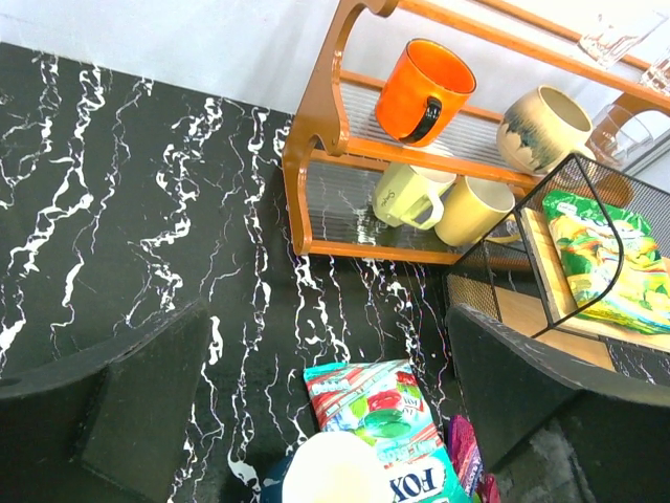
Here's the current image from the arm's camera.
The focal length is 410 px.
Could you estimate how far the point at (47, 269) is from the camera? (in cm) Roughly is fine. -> 40 centimeters
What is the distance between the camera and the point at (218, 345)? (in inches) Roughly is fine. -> 17 inches
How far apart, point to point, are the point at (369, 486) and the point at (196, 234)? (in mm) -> 330 millimeters
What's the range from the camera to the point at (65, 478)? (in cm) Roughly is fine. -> 7 centimeters
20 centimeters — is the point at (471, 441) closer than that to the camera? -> no
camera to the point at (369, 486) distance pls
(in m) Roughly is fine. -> 0.30 meters
